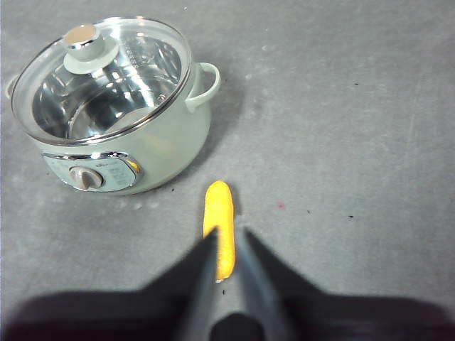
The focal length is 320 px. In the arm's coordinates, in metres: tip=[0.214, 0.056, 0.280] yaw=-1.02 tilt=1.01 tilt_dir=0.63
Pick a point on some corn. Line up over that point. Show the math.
Corn: pixel (218, 214)
Spot straight below the gripper: (260, 340)
Offset right in the picture ≈ -0.045 m
Offset up in the picture ≈ 0.132 m
Picture right, in the arm's axes = (cos(yaw), sin(yaw)) = (cos(-1.02), sin(-1.02)) = (0.523, -0.852)
Picture up, in the arm's axes = (-sin(yaw), cos(yaw)) = (0.852, 0.523)
Move = offset right × picture right + offset up × picture up = -0.045 × (0.523, -0.852) + 0.132 × (0.852, 0.523) = (0.089, 0.107) m
Goal = tip + move = (0.214, 0.056) + (0.089, 0.107) = (0.303, 0.163) m
Distance to move = √(0.089² + 0.107²) = 0.139 m
Lined up to begin with (within 0.02 m)? 0.139 ≥ 0.02, so no
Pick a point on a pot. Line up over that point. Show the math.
Pot: pixel (171, 152)
Spot straight below the gripper: (260, 340)
Offset right in the picture ≈ -0.102 m
Offset up in the picture ≈ 0.203 m
Picture right, in the arm's axes = (cos(yaw), sin(yaw)) = (cos(-1.02), sin(-1.02)) = (0.523, -0.852)
Picture up, in the arm's axes = (-sin(yaw), cos(yaw)) = (0.852, 0.523)
Move = offset right × picture right + offset up × picture up = -0.102 × (0.523, -0.852) + 0.203 × (0.852, 0.523) = (0.120, 0.193) m
Goal = tip + move = (0.214, 0.056) + (0.120, 0.193) = (0.334, 0.249) m
Distance to move = √(0.120² + 0.193²) = 0.227 m
Lined up to begin with (within 0.02 m)? 0.227 ≥ 0.02, so no
